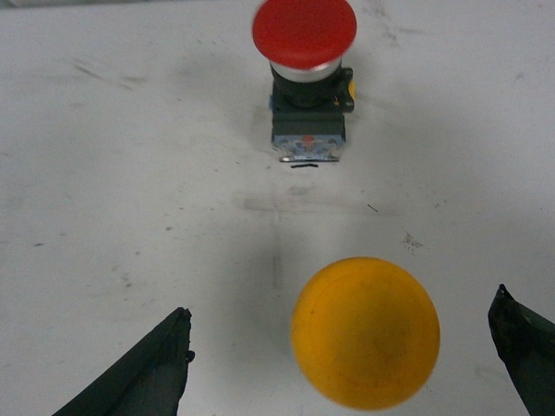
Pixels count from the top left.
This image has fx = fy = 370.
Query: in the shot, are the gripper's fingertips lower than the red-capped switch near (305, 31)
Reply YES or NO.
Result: YES
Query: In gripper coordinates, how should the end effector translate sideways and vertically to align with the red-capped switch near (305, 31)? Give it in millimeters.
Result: left 5; up 64
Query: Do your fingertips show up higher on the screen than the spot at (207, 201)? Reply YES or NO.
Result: NO
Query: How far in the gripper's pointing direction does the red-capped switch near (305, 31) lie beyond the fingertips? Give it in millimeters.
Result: 72
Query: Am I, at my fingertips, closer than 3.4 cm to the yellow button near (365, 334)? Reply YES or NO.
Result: YES
